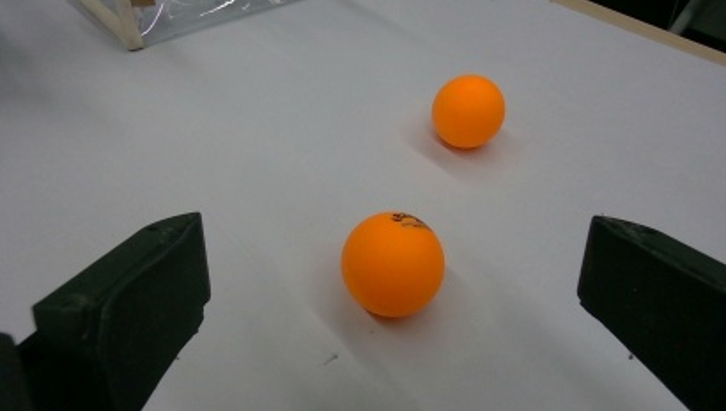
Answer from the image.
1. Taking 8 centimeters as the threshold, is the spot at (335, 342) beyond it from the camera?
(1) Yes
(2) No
(1)
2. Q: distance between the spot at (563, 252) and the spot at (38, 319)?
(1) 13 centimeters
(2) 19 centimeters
(2)
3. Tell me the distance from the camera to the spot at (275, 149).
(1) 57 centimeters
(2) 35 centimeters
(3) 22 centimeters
(3)
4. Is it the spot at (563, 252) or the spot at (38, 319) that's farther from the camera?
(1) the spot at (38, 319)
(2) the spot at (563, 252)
(2)
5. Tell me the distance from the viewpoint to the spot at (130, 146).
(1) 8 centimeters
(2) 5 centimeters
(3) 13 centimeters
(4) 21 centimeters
(4)
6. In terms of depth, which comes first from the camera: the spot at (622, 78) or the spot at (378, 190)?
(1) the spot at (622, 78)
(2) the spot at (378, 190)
(2)
